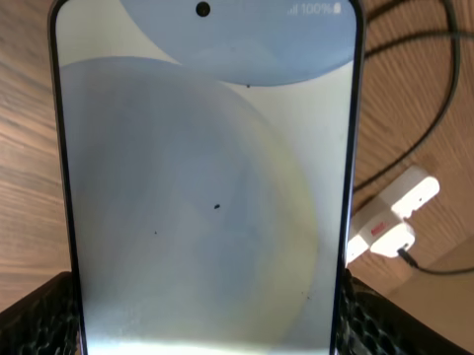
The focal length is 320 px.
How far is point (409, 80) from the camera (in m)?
0.283
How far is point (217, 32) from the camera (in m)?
0.074
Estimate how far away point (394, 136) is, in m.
0.332
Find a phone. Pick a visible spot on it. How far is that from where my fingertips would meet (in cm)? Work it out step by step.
Where the fingertips would meet: at (211, 291), depth: about 9.5 cm
Phone: at (207, 87), depth: about 7.7 cm
Forward = object depth - fingertip depth = 7.7 - 9.5 = -1.8 cm
Right of the fingertips: about -0.1 cm
Down from the fingertips: about -5.6 cm
Distance = sqrt(forward^2 + right^2 + down^2) = sqrt((-1.8)^2 + (-0.1)^2 + (-5.6)^2) = 5.9 cm
